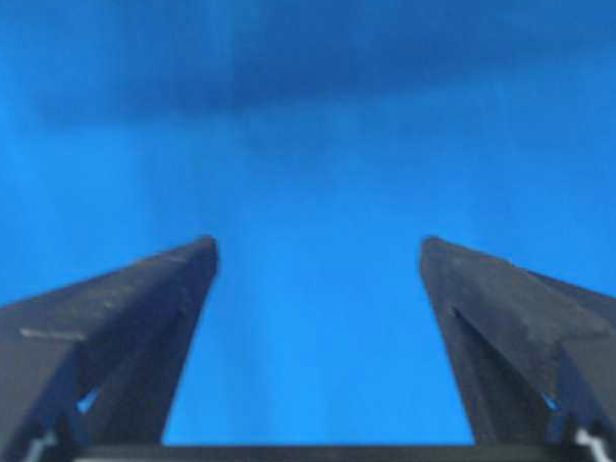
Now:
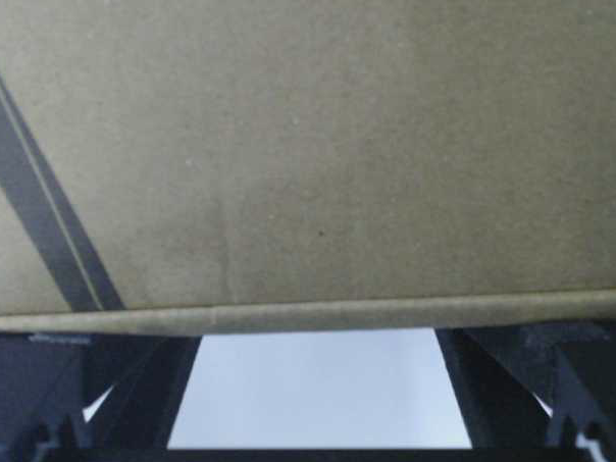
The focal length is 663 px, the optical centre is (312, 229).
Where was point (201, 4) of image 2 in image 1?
out of view
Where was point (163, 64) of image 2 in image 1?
out of view
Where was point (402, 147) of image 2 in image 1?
out of view
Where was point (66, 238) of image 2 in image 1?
out of view
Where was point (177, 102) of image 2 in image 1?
out of view
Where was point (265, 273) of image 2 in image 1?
out of view
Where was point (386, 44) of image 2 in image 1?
out of view
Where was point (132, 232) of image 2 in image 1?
out of view
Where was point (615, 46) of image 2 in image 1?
out of view
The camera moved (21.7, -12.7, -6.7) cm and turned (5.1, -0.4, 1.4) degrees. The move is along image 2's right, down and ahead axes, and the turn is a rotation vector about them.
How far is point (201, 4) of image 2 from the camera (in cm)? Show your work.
In image 1: out of view, so can't triangulate
Depth by eye: about 8.2 cm
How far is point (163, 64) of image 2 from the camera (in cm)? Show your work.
In image 1: out of view, so can't triangulate
Depth by eye: about 8.5 cm
